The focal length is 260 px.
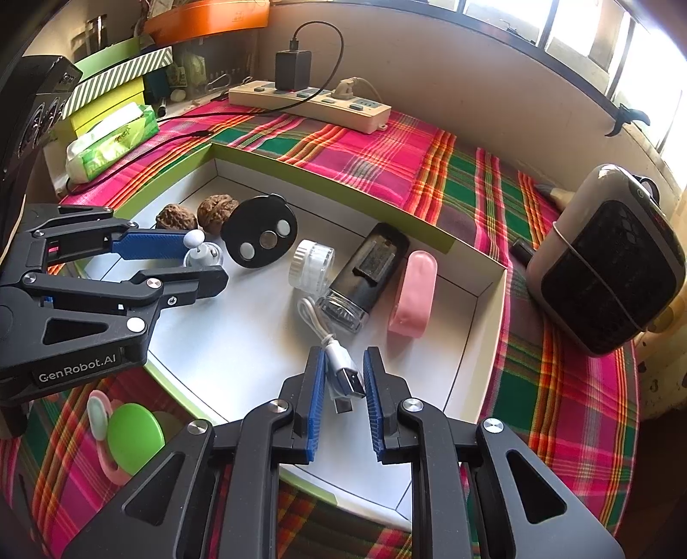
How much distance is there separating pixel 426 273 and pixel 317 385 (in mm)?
83

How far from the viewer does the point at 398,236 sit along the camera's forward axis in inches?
6.04

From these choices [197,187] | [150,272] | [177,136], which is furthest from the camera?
[177,136]

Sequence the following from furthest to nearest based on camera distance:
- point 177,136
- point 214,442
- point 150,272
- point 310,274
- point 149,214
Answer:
point 177,136 → point 149,214 → point 310,274 → point 150,272 → point 214,442

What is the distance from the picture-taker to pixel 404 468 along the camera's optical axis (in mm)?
104

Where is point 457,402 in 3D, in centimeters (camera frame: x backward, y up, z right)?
(-11.3, -5.6, 5.7)

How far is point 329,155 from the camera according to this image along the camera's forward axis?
9.27 inches

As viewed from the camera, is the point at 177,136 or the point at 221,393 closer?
the point at 221,393

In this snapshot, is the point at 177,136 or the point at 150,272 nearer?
the point at 150,272

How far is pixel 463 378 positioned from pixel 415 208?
143 millimetres

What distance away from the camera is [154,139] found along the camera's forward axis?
0.247 metres

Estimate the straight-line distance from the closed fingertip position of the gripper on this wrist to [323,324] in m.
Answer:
0.021

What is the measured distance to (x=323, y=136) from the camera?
264mm

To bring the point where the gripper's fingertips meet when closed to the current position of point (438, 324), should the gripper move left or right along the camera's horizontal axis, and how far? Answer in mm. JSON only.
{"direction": "right", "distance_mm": 56}

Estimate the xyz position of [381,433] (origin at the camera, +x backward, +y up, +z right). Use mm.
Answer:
(-71, -44, 12)

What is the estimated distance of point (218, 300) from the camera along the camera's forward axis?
0.141m

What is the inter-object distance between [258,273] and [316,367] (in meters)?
0.077

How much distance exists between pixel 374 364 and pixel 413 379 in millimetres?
40

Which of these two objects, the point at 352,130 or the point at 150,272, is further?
the point at 352,130

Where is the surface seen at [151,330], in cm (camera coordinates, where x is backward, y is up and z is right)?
(-8.2, -1.6, -7.4)

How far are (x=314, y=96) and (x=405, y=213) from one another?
0.252 metres

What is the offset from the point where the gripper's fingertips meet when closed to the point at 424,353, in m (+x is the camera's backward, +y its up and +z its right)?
(-0.009, 0.001, 0.045)

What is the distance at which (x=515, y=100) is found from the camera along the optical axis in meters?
0.264

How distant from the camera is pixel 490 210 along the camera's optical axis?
0.234 meters

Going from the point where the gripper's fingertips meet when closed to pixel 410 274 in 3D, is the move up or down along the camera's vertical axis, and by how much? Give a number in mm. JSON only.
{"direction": "up", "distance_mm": 44}

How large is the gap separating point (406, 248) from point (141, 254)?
0.159 meters

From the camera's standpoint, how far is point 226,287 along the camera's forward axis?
0.146m
